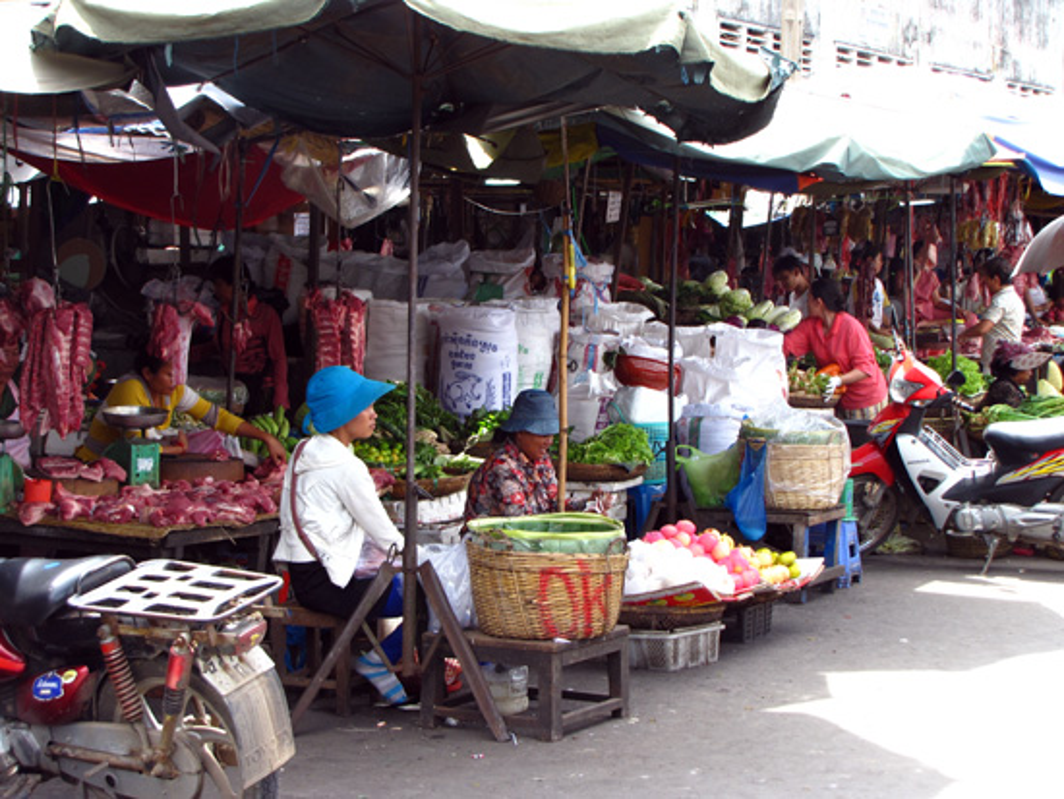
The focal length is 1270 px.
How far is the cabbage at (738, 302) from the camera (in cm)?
1121.1
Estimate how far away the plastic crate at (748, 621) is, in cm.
722.7
